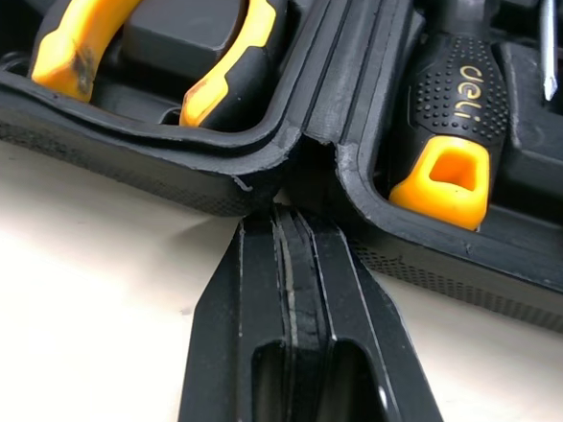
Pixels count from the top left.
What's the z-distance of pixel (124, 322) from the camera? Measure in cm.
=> 8.8 cm
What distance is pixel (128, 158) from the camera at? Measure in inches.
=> 3.0 in
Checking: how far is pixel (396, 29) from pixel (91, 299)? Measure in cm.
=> 10.2 cm
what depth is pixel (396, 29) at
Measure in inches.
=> 3.8 in
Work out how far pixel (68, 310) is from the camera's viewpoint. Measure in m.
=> 0.089 m
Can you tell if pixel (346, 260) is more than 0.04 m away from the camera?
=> yep
